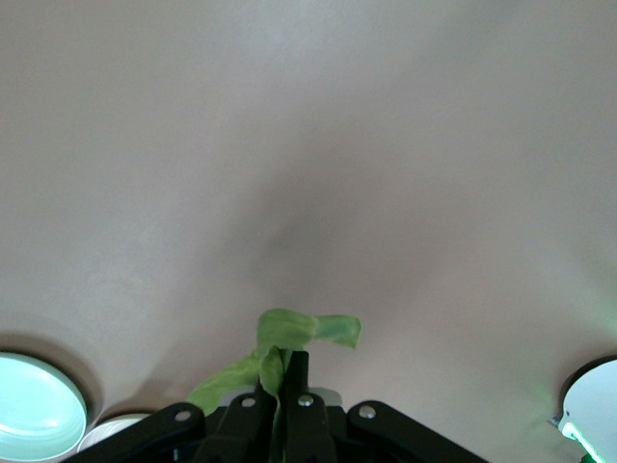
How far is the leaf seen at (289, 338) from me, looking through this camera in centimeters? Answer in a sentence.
It's 15.3 cm away.
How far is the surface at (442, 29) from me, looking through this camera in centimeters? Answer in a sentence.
It's 35.0 cm away.
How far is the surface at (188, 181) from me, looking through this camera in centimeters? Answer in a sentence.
It's 39.8 cm away.
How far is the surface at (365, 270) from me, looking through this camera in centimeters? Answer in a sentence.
It's 45.5 cm away.
